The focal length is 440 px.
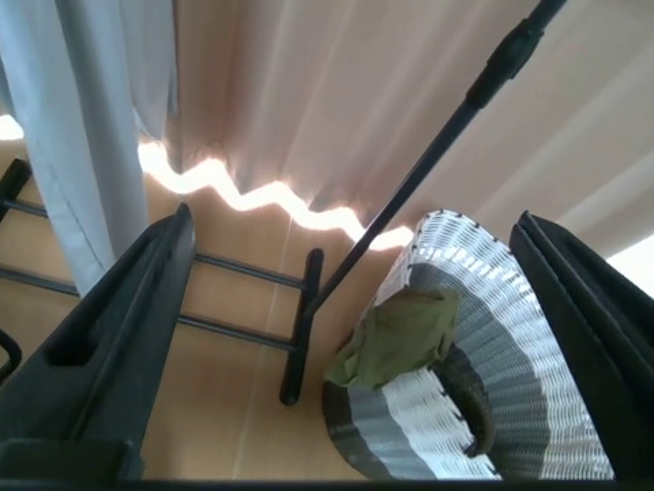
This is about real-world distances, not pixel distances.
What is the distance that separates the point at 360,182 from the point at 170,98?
1.441ft

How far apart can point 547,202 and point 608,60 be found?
14.82 inches

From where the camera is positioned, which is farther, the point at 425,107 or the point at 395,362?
the point at 425,107

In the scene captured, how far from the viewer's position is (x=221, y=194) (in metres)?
1.065

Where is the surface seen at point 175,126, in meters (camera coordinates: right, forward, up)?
(-0.320, 0.922, 0.252)

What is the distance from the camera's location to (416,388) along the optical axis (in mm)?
606

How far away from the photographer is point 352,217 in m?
1.142

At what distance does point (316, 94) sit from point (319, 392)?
0.616 metres

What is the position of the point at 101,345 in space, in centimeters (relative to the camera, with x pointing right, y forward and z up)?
(-5.4, 10.3, -2.4)

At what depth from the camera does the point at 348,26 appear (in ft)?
2.253

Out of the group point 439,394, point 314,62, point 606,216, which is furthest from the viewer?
point 606,216

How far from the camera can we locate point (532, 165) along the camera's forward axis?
3.033 ft

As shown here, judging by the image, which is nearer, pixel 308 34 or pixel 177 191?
pixel 308 34

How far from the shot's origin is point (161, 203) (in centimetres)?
101.7

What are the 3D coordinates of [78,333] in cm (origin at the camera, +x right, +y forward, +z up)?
(-6.3, 11.0, -2.2)

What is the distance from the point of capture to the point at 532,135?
0.851m

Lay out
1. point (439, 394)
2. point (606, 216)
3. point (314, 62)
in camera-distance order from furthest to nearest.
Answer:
1. point (606, 216)
2. point (314, 62)
3. point (439, 394)

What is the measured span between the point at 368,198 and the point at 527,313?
471 mm

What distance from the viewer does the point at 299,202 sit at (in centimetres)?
110.4

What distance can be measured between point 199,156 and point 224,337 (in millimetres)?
415

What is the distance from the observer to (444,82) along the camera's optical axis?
76.1 cm

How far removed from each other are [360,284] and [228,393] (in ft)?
1.335

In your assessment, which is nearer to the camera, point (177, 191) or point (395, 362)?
point (395, 362)
